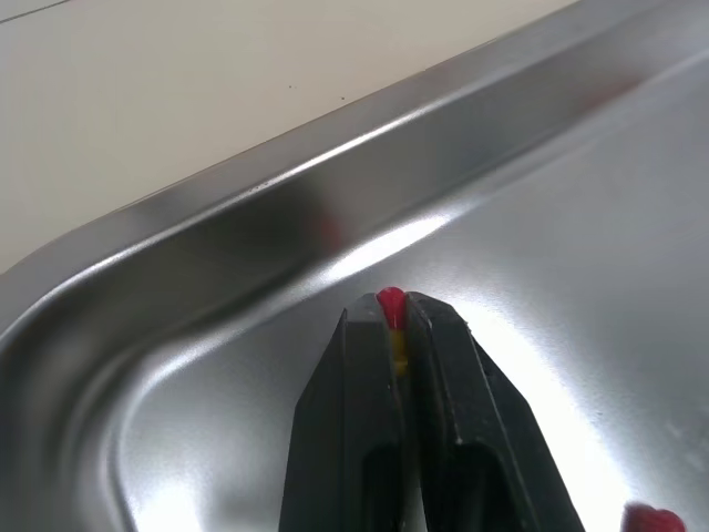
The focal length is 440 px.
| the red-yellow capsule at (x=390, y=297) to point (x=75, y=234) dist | 7cm |
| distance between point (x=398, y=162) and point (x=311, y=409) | 6cm |
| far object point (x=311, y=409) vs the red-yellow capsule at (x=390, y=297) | the red-yellow capsule at (x=390, y=297) |
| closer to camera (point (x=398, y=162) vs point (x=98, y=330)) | point (x=98, y=330) |
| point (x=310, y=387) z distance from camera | 7cm |
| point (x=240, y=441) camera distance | 9cm |
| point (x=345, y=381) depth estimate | 7cm |
